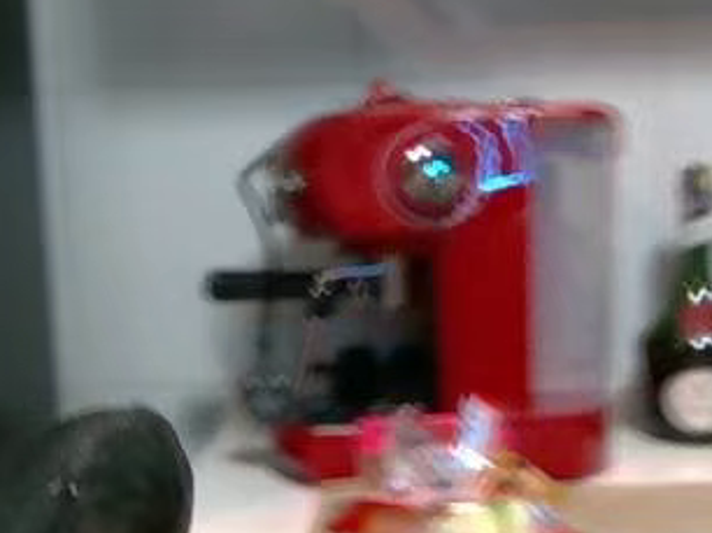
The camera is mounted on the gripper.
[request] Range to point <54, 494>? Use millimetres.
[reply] Measured from the camera, point <54, 494> is 73 millimetres away.
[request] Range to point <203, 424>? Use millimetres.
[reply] Measured from the camera, point <203, 424> is 899 millimetres away.
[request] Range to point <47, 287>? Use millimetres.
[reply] Measured from the camera, point <47, 287> is 887 millimetres away.
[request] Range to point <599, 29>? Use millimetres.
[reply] Measured from the camera, point <599, 29> is 880 millimetres away.
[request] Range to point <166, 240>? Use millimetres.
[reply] Measured from the camera, point <166, 240> is 896 millimetres away.
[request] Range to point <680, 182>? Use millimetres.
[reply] Measured from the camera, point <680, 182> is 801 millimetres away.
